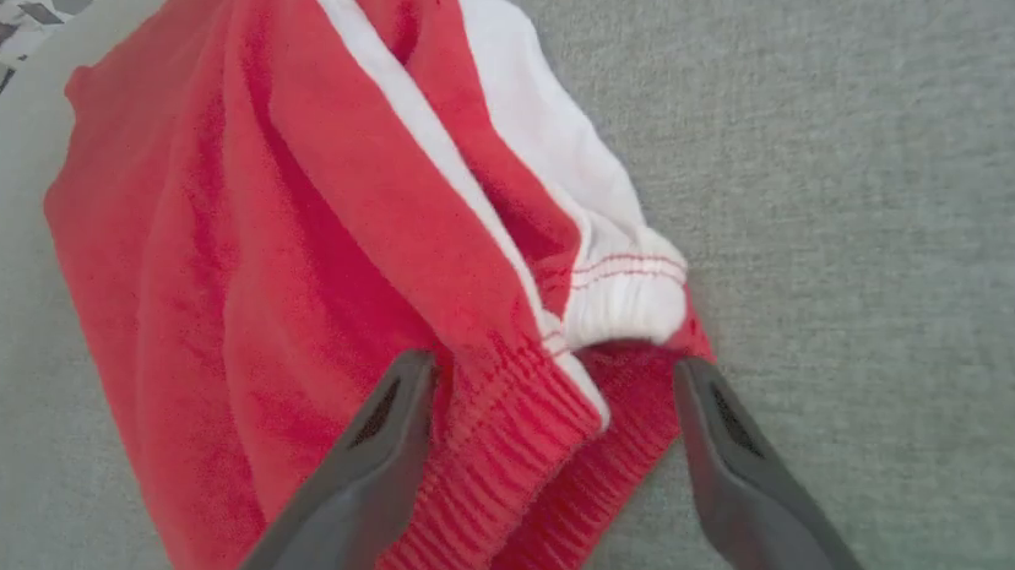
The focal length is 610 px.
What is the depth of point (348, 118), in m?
0.15
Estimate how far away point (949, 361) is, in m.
0.10
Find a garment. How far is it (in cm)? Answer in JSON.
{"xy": [353, 201], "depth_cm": 13.9}
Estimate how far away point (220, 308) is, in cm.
17.0
